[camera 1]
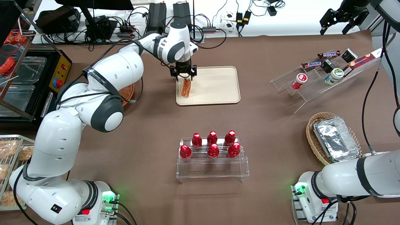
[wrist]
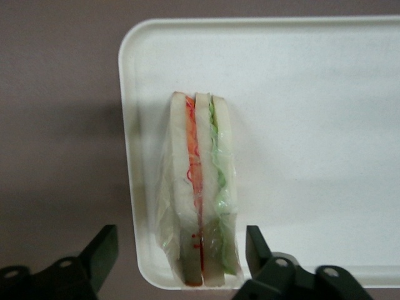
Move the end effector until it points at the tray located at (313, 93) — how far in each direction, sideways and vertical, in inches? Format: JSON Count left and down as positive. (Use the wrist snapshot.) {"left_in": -4, "down_in": -4}
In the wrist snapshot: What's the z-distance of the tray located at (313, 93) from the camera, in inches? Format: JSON {"answer_in": 9}
